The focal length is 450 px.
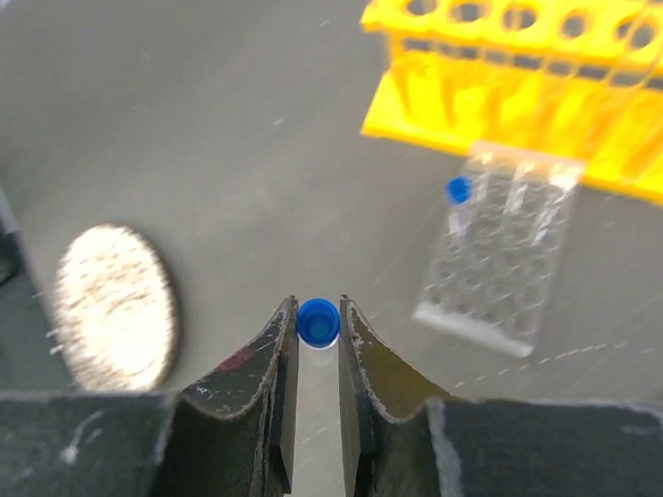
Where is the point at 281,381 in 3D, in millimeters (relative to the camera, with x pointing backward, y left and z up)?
(-85, 9, -25)

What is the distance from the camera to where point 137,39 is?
1.577ft

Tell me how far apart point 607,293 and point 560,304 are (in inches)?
1.23

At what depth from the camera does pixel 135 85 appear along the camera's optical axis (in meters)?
0.464

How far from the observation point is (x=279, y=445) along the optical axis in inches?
2.93

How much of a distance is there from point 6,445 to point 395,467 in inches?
1.40

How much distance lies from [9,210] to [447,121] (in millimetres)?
454

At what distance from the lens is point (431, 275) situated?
329 mm

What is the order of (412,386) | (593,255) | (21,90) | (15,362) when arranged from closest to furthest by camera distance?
(412,386) → (593,255) → (15,362) → (21,90)

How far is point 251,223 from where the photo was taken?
1.268 ft

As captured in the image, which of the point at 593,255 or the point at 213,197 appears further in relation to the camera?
the point at 213,197

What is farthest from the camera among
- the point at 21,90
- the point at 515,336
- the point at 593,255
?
the point at 21,90

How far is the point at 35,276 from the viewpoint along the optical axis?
43.8 centimetres

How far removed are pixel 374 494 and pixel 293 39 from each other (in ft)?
1.421

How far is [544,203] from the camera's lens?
0.299m

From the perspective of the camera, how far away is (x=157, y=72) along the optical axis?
460 millimetres

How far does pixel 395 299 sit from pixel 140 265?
229 mm

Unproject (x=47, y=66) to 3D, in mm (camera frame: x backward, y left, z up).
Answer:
(-510, 329, 210)

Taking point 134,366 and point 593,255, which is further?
point 134,366

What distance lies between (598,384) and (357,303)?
6.74 inches

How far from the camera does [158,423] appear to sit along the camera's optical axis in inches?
1.30

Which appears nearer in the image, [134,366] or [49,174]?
[134,366]

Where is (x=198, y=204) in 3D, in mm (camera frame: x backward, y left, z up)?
(-407, 121, 40)
